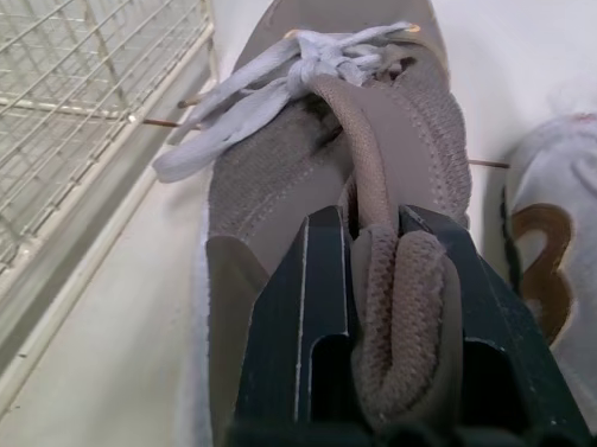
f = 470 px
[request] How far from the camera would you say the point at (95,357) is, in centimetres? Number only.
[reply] 16.8
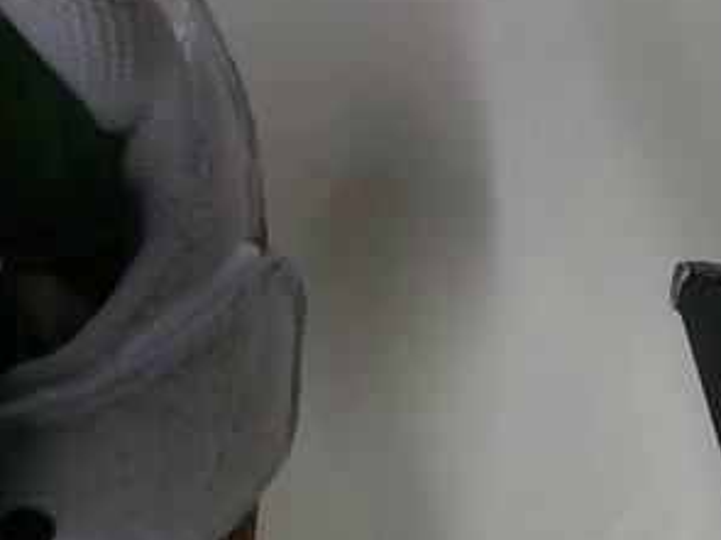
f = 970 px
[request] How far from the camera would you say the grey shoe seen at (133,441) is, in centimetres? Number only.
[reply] 8.4
